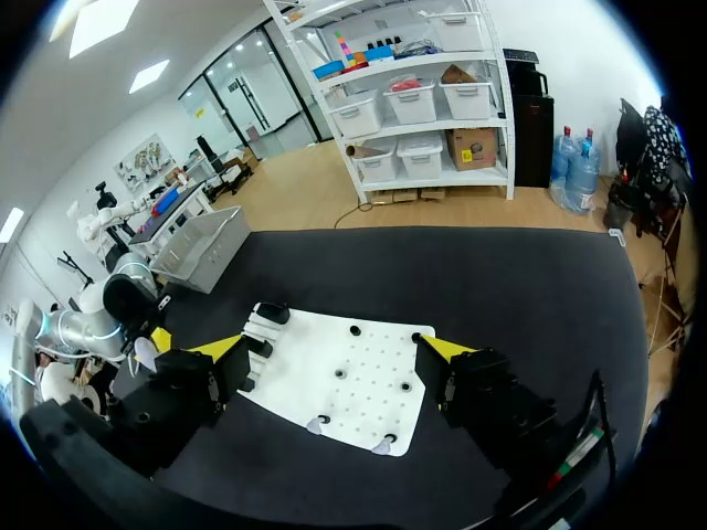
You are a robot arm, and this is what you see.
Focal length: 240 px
[request] Need depth of the board seen at column 354, row 387 from the camera. Use millimeters.
[reply] 243 mm
[request] Looking at this photo, what's the depth of point column 200, row 124? Use millimeters.
[reply] 3658 mm
[request] Under 2400 mm from the camera, point column 231, row 200? (yes/no)
[reply] no
